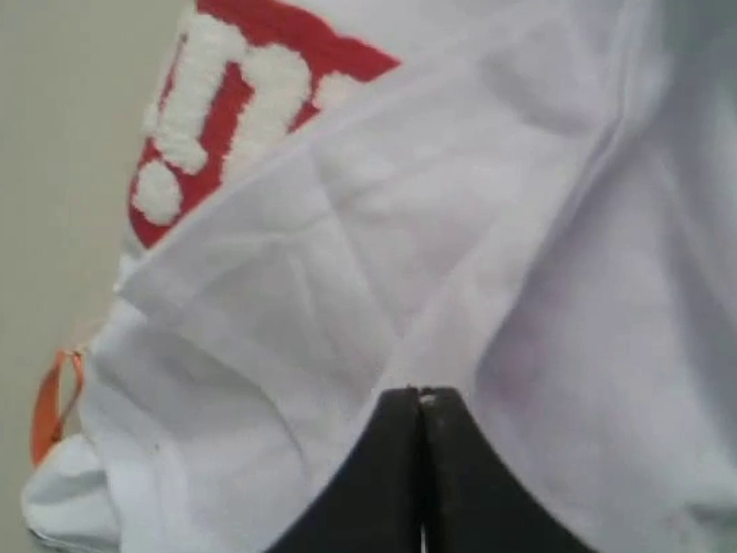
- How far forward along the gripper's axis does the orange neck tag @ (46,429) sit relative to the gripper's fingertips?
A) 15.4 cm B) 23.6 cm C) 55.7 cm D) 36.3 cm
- A)
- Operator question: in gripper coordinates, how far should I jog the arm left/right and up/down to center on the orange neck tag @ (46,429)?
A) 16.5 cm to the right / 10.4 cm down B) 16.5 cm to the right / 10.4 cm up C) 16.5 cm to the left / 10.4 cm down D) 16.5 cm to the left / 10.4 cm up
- C)
